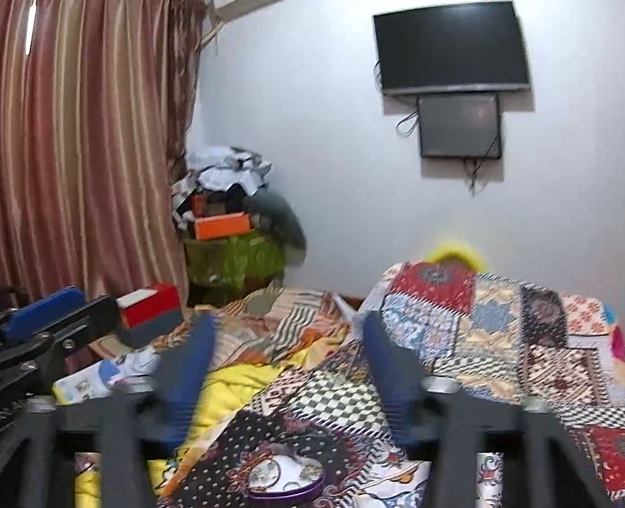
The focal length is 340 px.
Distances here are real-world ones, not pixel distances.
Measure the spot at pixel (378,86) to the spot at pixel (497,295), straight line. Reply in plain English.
The distance separating the spot at pixel (378,86) and the spot at pixel (497,295) is roughly 120 centimeters.

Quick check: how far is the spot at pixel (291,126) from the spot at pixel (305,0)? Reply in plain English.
The distance separating the spot at pixel (291,126) and the spot at pixel (305,0) is roughly 80 centimeters.

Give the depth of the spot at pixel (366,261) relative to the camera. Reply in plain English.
The spot at pixel (366,261) appears at a camera distance of 188 centimeters.

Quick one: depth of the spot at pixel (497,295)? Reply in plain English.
The spot at pixel (497,295) has a depth from the camera of 86 centimeters.

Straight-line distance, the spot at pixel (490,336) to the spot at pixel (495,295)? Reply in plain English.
Measured point to point, the spot at pixel (490,336) and the spot at pixel (495,295) are 16 centimeters apart.

